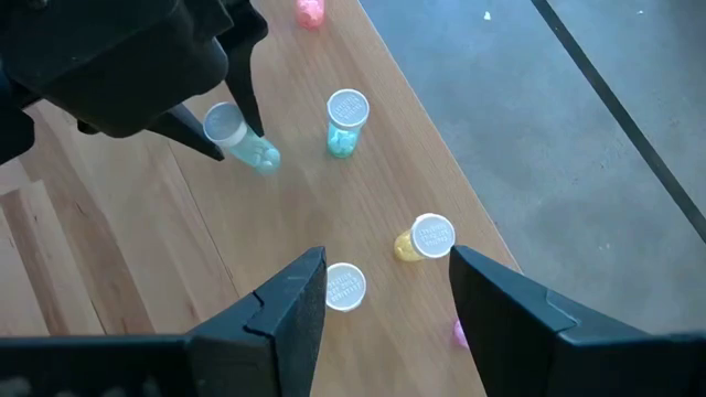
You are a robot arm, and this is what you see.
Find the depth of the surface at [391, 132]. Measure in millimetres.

299

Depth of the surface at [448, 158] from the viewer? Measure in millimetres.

300

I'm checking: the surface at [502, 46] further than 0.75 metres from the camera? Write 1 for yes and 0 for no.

1

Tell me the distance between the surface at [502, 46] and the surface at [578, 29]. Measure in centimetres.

40.8

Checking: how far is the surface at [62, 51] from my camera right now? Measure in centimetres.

10.2

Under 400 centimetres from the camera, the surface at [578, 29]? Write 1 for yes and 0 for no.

1

